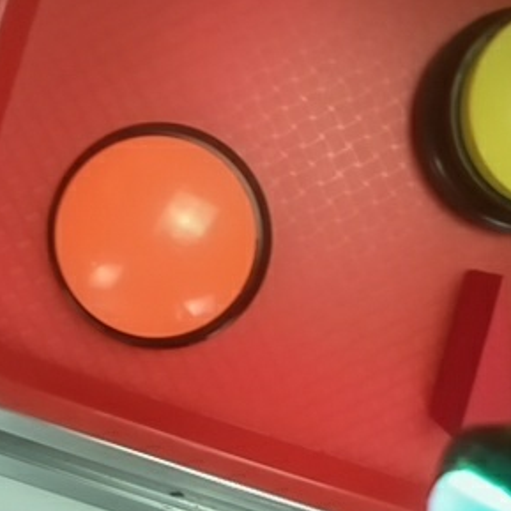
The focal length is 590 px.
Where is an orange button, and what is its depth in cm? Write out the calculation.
Position in the image: (161, 225)
Edge pixels: (160, 126), (160, 343)
Size in pixels = 343 - 126 = 217 px
Physical size ~ 7.6 cm
Depth = focal length * physical size / size in pixels = 590 * 7.6 / 217 = 20.7 cm
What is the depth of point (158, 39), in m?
0.223
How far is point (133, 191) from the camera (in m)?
0.197
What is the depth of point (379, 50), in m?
0.225
